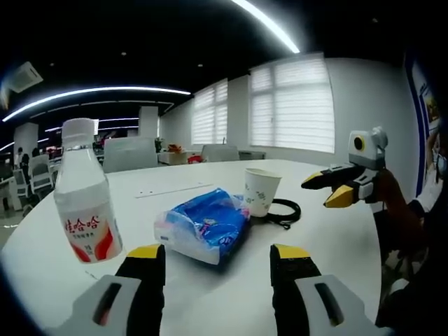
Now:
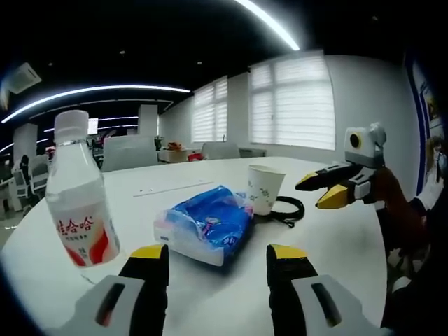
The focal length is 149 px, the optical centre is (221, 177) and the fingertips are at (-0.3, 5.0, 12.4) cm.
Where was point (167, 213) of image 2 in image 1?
[167, 214]
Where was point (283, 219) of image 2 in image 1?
[279, 221]
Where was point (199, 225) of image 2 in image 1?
[197, 225]
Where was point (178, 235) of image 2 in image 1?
[178, 235]
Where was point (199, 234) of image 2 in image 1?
[197, 234]
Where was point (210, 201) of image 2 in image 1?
[208, 204]
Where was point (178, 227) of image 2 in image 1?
[177, 227]
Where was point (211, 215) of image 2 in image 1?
[208, 216]
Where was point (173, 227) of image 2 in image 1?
[173, 227]
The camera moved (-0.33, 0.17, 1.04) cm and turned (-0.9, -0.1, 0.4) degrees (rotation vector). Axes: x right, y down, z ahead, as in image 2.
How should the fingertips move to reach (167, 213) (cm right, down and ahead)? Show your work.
Same point in image 1: (167, 214)
Lens distortion: small
Without the rotation = (167, 214) rotated by (0.9, 0.1, -0.4) degrees = (168, 212)
Disparity in x = 168 - 167 = 1 px, too small to triangulate
Depth ~ 15.8 cm
Right of the camera ~ -6.2 cm
Down from the camera ~ 4.1 cm
Offset = (right, down, depth) - fingertips = (-6.2, 4.1, 15.8) - (-0.3, 5.0, 12.4) = (-5.9, -0.9, 3.4) cm
Would the fingertips close on that exact spot? no
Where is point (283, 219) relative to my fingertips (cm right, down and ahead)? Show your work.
Same point in image 1: (279, 221)
Lens distortion: small
Without the rotation = (279, 221) rotated by (0.9, 0.1, -0.4) degrees = (279, 218)
Disparity in x = 279 - 283 = -4 px, too small to triangulate
Depth ~ 26.8 cm
Right of the camera ~ 12.1 cm
Down from the camera ~ 8.3 cm
Offset = (right, down, depth) - fingertips = (12.1, 8.3, 26.8) - (-0.3, 5.0, 12.4) = (12.4, 3.3, 14.4) cm
Would the fingertips close on that exact spot? no
